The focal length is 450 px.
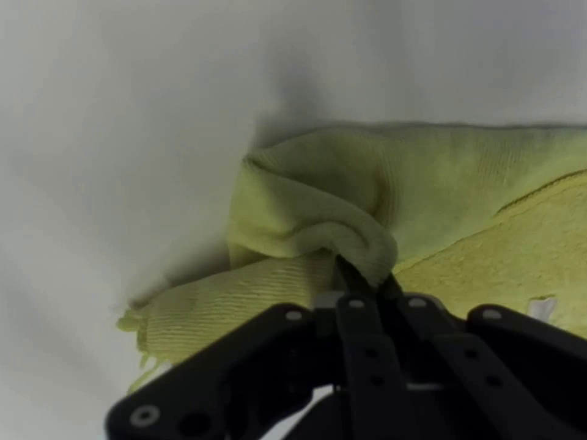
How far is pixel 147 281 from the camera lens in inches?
9.03

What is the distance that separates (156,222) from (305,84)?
0.313ft

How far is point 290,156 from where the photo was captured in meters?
0.174

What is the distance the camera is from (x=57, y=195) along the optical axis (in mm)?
201

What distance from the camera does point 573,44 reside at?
0.214 m

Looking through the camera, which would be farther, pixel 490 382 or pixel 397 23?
pixel 397 23

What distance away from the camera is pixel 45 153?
0.192 m

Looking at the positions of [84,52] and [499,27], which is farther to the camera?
[499,27]

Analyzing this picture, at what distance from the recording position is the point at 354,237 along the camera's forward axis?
0.538 feet

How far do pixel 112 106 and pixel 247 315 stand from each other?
0.345ft

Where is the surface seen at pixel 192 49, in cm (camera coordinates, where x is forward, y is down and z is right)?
(18.3, -7.0, -4.2)

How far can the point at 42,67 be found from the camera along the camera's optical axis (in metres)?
0.176

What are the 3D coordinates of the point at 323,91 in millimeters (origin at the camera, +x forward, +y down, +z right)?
(202, -58, 13)

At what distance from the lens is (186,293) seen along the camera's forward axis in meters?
0.197

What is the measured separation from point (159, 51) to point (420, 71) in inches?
4.52

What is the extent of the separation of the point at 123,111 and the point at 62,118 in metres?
0.025

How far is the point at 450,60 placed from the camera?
207mm

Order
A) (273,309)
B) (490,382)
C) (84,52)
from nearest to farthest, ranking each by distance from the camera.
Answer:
1. (490,382)
2. (273,309)
3. (84,52)

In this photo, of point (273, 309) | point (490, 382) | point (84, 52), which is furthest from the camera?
point (84, 52)

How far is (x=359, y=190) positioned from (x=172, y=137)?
0.282ft

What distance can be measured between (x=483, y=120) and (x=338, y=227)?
10.9 centimetres

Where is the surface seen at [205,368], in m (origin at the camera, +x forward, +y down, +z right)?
(0.097, 0.033, -0.019)
